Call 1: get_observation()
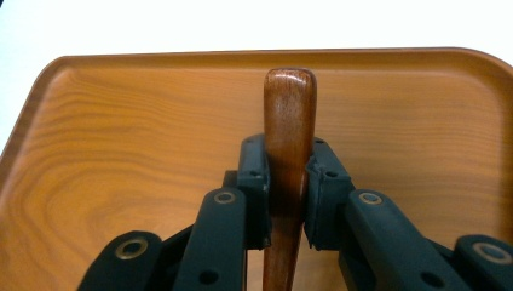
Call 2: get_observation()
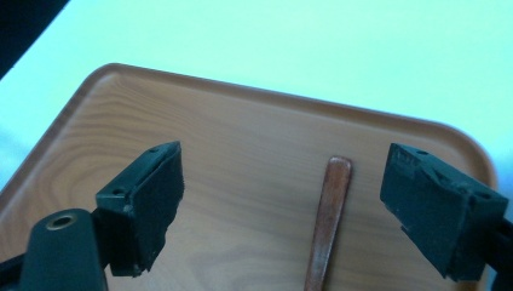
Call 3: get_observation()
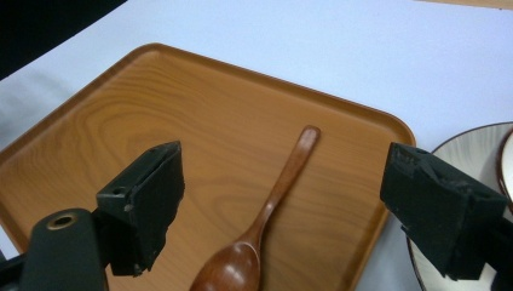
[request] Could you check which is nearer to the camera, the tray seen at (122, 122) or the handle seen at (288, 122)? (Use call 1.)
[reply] The handle
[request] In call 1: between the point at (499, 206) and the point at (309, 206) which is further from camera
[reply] The point at (499, 206)
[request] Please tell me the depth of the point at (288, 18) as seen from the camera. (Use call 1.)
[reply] Roughly 19.1 centimeters
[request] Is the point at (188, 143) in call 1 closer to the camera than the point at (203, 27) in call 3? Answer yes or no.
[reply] Yes
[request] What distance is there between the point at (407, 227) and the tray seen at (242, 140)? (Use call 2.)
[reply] Roughly 15.0 centimeters
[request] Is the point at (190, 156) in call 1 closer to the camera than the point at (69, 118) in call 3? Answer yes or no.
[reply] Yes
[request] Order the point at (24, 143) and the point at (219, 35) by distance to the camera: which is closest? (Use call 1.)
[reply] The point at (219, 35)
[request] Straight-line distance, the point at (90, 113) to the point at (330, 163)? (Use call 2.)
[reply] Roughly 26.5 centimeters
